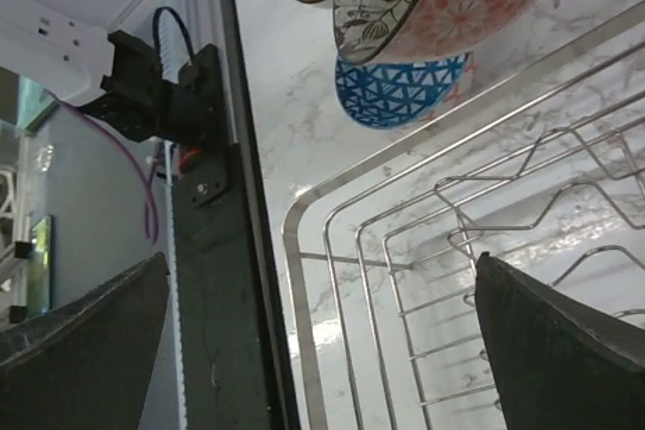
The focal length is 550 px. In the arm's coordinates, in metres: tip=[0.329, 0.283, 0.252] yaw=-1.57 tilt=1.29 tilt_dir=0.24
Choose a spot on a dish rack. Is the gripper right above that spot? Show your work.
Dish rack: at (610, 168)
Spot straight below the gripper: (579, 332)
Gap right in the image ≈ 0.034 m
Gap up in the image ≈ 0.096 m
Image right, in the arm's axes = (cos(yaw), sin(yaw)) = (cos(-1.57), sin(-1.57)) = (0.001, -1.000)
Image up, in the arm's axes = (-sin(yaw), cos(yaw)) = (1.000, 0.001)
Move = gap right · image right + gap up · image up = 0.034 · (0.001, -1.000) + 0.096 · (1.000, 0.001) = (0.096, -0.034) m
Goal = tip + move = (0.329, 0.283) + (0.096, -0.034) = (0.425, 0.249) m
Distance to move = √(0.096² + (-0.034)²) = 0.102 m
Lined up (within 0.02 m)? 0.102 ≥ 0.02, so no
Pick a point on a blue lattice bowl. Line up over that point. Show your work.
Blue lattice bowl: at (383, 97)
Spot straight below the gripper: (579, 332)
Gap right in the image ≈ -0.116 m
Gap up in the image ≈ 0.191 m
Image right, in the arm's axes = (cos(yaw), sin(yaw)) = (cos(-1.57), sin(-1.57)) = (0.001, -1.000)
Image up, in the arm's axes = (-sin(yaw), cos(yaw)) = (1.000, 0.001)
Move = gap right · image right + gap up · image up = -0.116 · (0.001, -1.000) + 0.191 · (1.000, 0.001) = (0.191, 0.116) m
Goal = tip + move = (0.329, 0.283) + (0.191, 0.116) = (0.520, 0.399) m
Distance to move = √(0.191² + 0.116²) = 0.223 m
Already lined up (within 0.02 m)? 0.223 ≥ 0.02, so no
